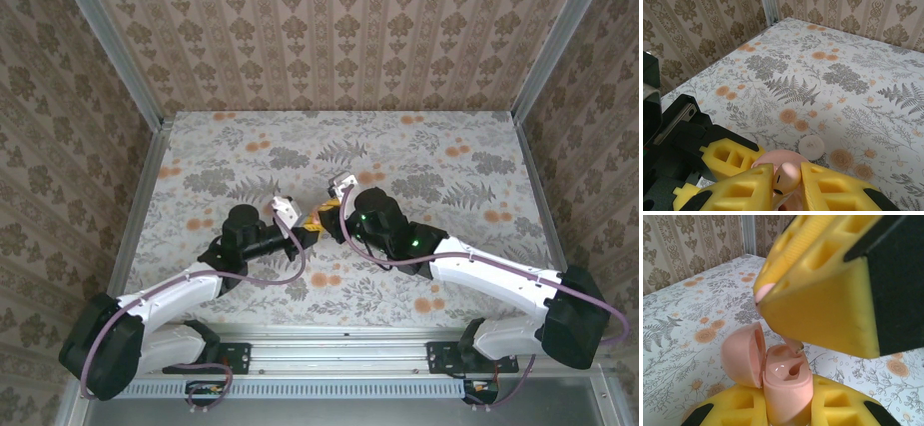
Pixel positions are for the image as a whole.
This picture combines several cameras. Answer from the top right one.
nearest to tool tip (the small round pale disc @ (x=811, y=146) vs the pink earbud @ (x=785, y=178)) - the pink earbud
